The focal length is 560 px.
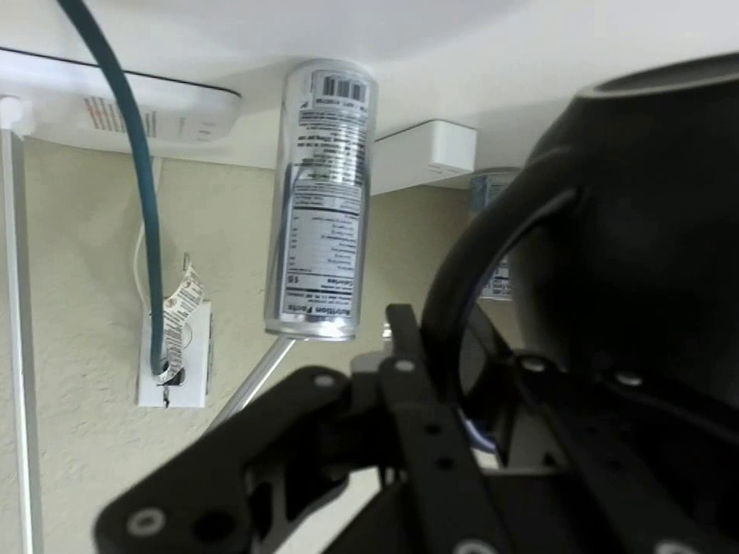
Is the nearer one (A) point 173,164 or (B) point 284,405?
(B) point 284,405

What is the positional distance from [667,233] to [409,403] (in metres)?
0.068

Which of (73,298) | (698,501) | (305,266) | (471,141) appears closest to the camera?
(698,501)

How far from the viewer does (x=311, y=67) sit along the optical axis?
0.310 m

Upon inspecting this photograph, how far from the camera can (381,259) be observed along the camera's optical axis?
621mm

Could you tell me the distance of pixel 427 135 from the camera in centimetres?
40.9

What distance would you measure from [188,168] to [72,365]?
235 millimetres

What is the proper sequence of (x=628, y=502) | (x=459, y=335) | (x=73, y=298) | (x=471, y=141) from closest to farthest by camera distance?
1. (x=628, y=502)
2. (x=459, y=335)
3. (x=471, y=141)
4. (x=73, y=298)

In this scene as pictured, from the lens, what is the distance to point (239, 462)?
0.306 feet

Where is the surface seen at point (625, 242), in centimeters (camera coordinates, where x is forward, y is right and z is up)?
(13.2, 5.7, 0.8)

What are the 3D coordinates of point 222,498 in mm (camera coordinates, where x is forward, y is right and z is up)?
(86, -23, -35)

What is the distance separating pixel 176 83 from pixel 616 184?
30.3cm

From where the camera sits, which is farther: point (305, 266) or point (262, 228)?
point (262, 228)

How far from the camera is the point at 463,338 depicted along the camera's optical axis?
153 mm

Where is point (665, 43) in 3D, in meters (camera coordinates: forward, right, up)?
(0.273, 0.136, 0.108)

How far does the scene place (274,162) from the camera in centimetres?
56.5

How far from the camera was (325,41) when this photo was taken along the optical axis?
0.291 meters

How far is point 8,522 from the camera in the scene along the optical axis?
539mm

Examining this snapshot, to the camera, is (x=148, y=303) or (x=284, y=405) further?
(x=148, y=303)

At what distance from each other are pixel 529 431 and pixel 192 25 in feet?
0.858

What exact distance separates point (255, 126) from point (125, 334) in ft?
0.888

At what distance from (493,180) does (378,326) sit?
0.659ft

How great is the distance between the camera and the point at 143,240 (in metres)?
0.573
